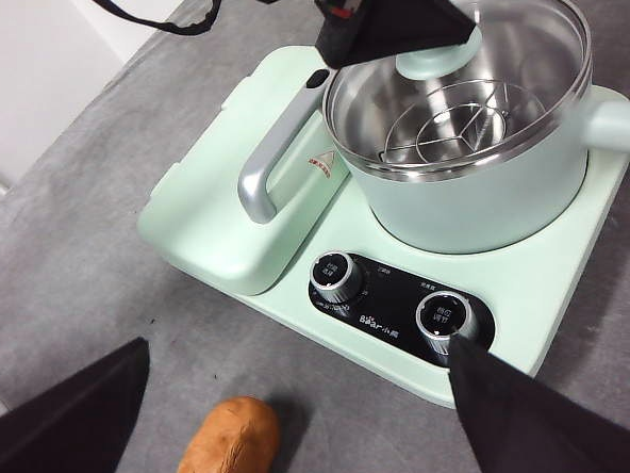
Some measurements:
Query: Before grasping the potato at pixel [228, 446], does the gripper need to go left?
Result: yes
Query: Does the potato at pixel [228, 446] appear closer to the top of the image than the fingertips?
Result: no
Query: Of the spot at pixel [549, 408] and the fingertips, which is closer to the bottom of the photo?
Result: the spot at pixel [549, 408]
